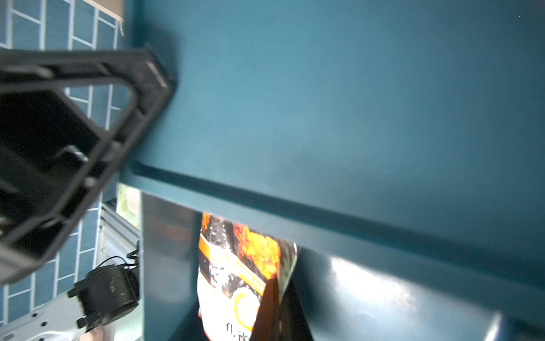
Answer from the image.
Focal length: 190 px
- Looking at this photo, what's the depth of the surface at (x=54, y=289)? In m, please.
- Roughly 0.528 m from the viewpoint.
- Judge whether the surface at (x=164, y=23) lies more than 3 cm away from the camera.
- yes
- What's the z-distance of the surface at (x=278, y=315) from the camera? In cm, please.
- It's roughly 7.2 cm from the lens.
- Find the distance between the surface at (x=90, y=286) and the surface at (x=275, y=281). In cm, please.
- 40.6 cm or so.
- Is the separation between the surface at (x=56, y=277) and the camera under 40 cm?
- no
